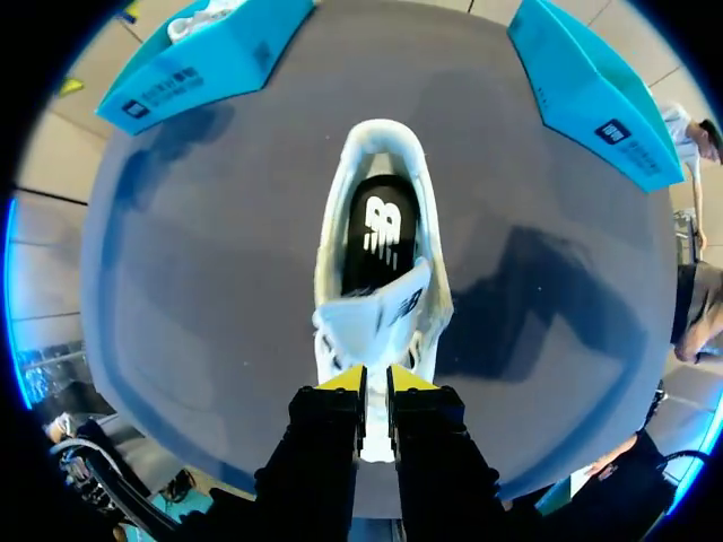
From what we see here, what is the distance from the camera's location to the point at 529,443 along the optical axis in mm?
241

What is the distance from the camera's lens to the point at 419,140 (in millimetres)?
230

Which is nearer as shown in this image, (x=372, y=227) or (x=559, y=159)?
(x=372, y=227)

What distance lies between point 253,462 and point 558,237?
0.52 metres

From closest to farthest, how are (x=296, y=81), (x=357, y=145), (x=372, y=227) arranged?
(x=357, y=145) → (x=372, y=227) → (x=296, y=81)

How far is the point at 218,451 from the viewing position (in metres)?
0.23

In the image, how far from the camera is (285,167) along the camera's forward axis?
22.9 centimetres

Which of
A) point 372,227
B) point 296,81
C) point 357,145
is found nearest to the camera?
point 357,145

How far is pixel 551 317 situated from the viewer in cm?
23.7

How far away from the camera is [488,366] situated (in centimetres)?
23.7

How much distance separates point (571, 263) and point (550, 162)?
0.463 ft

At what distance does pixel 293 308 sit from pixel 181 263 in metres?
0.17

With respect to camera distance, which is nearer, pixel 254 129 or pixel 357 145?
pixel 357 145

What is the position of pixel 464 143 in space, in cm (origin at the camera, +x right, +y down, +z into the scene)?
(10.1, -15.5, 23.1)

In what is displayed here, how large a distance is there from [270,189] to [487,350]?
299 mm

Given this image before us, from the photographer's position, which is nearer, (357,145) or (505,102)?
(357,145)

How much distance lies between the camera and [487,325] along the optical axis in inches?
9.29

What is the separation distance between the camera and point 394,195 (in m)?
0.19

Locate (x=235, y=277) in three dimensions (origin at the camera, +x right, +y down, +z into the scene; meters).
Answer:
(-0.157, -0.001, 0.231)

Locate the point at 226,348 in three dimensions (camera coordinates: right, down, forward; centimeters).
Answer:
(-17.8, 8.4, 23.2)

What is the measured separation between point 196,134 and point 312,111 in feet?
0.62

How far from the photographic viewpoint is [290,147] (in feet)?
0.75

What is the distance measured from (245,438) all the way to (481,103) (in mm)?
554
